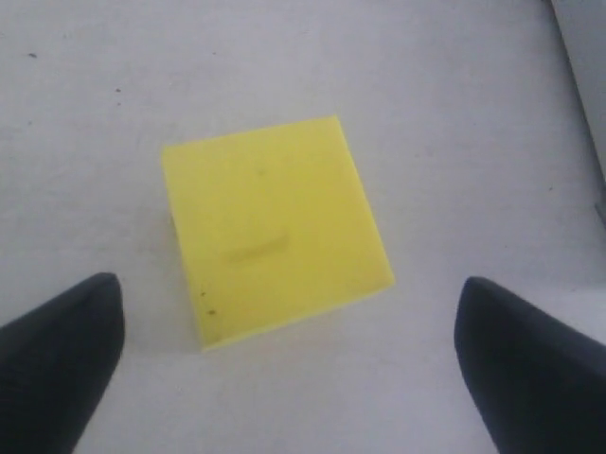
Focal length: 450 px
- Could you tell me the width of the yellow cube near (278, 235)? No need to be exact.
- 6 cm, roughly.
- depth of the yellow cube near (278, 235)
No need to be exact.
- Estimated at 14 cm.
